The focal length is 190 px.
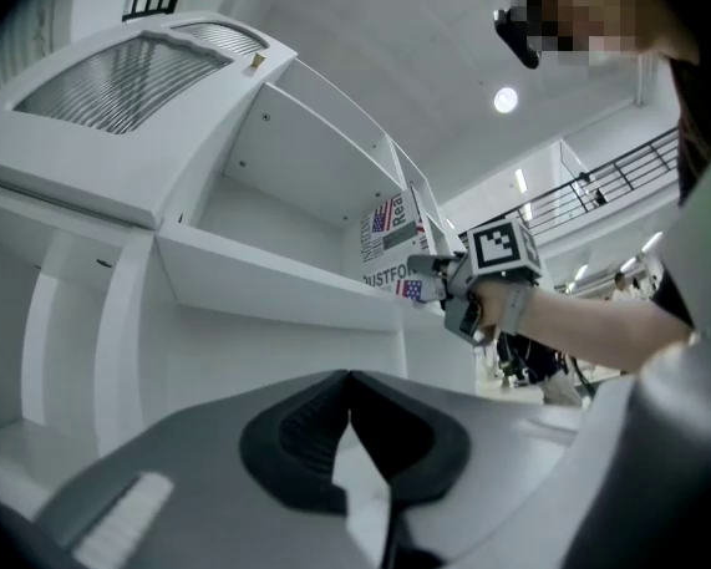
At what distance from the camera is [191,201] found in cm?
15.8

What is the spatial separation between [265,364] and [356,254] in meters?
0.349

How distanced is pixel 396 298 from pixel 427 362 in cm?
45.7

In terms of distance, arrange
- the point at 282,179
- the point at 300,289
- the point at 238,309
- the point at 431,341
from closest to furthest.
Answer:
the point at 300,289, the point at 238,309, the point at 282,179, the point at 431,341

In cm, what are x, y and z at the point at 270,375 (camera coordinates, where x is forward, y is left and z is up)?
(34.2, 17.1, -18.8)

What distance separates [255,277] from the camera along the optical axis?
0.163 meters

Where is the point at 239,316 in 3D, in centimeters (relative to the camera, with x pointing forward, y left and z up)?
(32.6, 22.4, -6.5)

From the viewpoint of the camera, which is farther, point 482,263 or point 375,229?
point 375,229

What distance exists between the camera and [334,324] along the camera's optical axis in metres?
0.452

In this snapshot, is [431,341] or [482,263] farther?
[431,341]

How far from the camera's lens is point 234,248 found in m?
0.130

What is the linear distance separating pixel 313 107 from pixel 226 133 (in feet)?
1.528

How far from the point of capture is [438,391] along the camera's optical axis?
78 millimetres

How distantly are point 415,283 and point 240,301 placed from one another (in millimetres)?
291

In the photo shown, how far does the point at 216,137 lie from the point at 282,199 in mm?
336

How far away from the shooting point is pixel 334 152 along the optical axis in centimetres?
34.9

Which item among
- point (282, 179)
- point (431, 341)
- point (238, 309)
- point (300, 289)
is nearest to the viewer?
point (300, 289)

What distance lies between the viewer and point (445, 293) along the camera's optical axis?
288 millimetres

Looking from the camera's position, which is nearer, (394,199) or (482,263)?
(482,263)

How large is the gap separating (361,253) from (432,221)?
0.297 metres

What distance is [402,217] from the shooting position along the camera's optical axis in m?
0.405

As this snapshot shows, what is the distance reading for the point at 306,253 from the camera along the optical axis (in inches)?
18.92

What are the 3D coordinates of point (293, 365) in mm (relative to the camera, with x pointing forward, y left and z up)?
(382, 135, -179)
